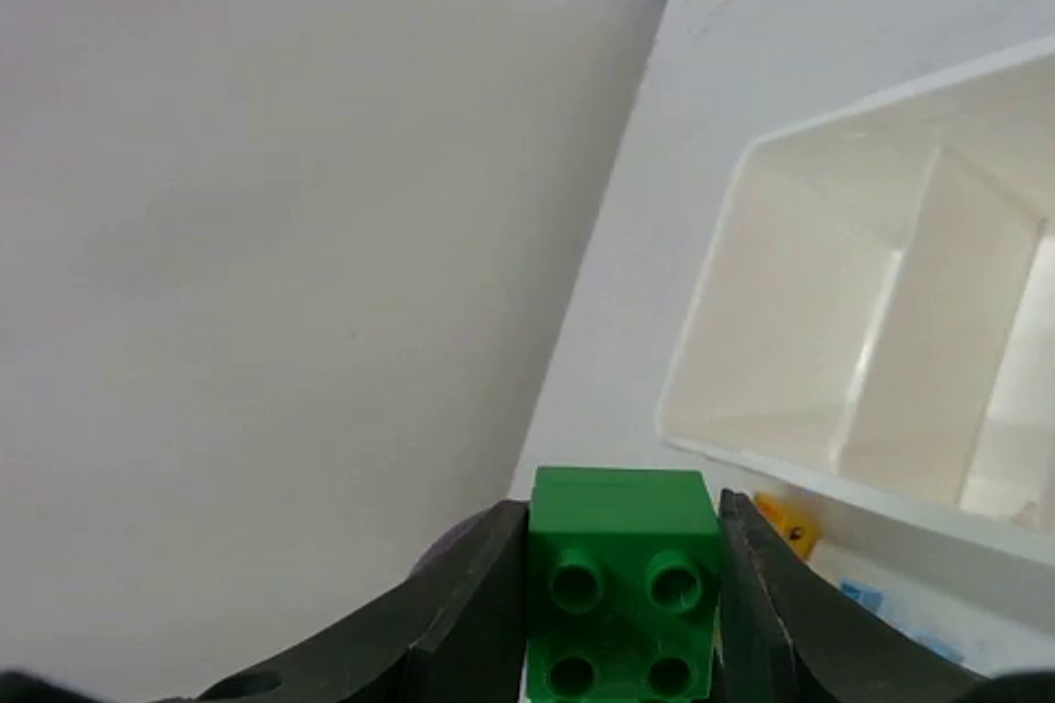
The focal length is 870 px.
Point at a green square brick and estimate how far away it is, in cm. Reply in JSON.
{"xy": [624, 541], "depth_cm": 13.6}
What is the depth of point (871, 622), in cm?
9.1
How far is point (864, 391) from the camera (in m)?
0.308
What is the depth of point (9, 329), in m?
0.683
